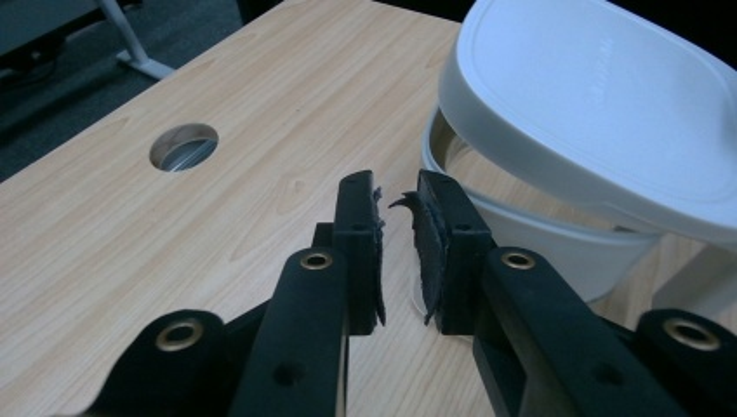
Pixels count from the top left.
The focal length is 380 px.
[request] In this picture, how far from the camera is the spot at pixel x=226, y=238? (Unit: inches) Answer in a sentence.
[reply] From the viewpoint of this photo, the spot at pixel x=226, y=238 is 8.8 inches away.
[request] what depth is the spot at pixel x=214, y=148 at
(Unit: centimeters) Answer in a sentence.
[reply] Seen from the camera, the spot at pixel x=214, y=148 lies at a depth of 27.6 centimeters.
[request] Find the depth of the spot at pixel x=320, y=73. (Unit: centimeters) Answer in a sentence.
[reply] The distance between the lens and the spot at pixel x=320, y=73 is 32.2 centimeters.
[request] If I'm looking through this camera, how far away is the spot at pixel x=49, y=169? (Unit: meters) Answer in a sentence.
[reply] In camera coordinates, the spot at pixel x=49, y=169 has a depth of 0.269 meters.
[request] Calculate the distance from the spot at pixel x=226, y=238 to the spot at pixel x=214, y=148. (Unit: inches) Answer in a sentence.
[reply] The real-world distance between the spot at pixel x=226, y=238 and the spot at pixel x=214, y=148 is approximately 3.4 inches.
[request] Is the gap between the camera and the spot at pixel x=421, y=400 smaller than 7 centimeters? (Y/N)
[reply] N
